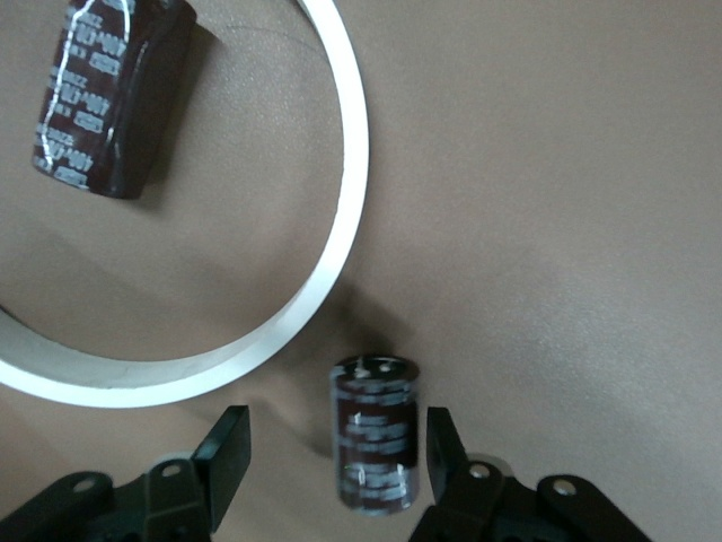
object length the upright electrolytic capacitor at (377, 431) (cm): 5
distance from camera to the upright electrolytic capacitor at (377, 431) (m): 0.14
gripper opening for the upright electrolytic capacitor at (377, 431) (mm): 29
